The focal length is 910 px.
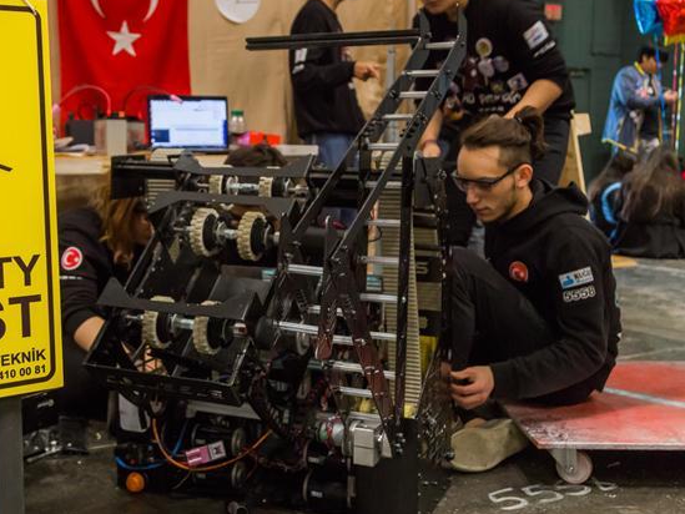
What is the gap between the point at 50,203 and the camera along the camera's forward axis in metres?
1.36

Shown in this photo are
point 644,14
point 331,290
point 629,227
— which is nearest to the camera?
point 331,290

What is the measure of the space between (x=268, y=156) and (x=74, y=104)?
11.1 feet

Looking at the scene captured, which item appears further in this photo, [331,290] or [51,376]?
[331,290]

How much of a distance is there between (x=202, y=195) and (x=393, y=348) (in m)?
0.58

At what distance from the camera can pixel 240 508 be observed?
2.23 meters

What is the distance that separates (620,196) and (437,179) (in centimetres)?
563

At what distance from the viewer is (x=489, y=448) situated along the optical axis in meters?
2.64

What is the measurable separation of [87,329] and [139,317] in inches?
24.1

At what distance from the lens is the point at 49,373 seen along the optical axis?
55.0 inches

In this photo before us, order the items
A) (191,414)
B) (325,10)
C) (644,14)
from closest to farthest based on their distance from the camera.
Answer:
(191,414) < (325,10) < (644,14)

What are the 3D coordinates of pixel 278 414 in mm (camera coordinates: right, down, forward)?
(-138, 340, 1975)

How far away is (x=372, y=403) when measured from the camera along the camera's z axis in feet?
7.01

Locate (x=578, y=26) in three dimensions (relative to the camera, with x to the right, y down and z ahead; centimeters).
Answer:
(312, -307, 1226)

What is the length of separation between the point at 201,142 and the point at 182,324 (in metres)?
3.76

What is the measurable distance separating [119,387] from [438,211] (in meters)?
0.87

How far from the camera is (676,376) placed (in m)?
3.25

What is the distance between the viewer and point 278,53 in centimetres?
632

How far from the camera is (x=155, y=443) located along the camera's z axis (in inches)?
93.6

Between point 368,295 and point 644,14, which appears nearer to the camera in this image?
point 368,295

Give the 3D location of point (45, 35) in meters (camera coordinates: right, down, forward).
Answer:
(-0.44, -0.33, 1.31)

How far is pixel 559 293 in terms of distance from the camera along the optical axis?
8.61ft

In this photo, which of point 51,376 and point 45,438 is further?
point 45,438
